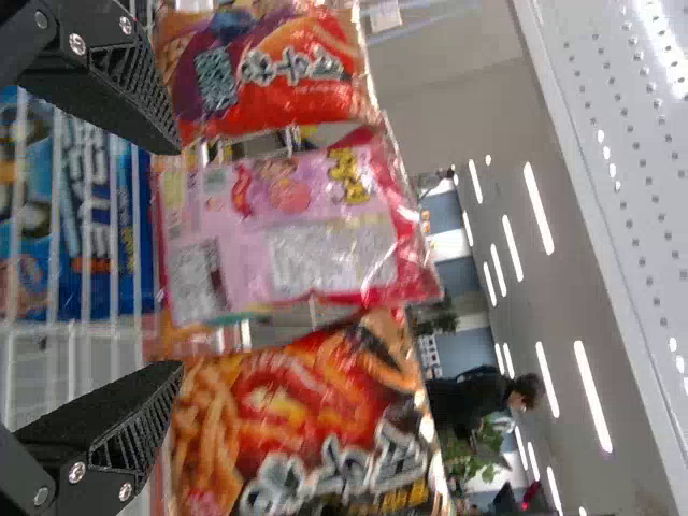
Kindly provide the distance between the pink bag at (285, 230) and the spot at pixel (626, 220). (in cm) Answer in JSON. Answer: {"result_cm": 27.1}
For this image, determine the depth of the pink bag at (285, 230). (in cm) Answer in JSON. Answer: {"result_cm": 32.2}
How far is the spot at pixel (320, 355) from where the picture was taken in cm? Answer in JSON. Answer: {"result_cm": 31.0}
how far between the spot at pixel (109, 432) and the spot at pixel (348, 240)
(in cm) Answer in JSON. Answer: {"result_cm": 23.7}
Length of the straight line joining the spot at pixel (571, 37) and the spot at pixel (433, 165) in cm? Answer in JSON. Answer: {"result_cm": 173.7}
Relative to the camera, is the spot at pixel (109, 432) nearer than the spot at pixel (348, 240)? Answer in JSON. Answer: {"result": true}
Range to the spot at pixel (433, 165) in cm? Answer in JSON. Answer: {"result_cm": 208.3}
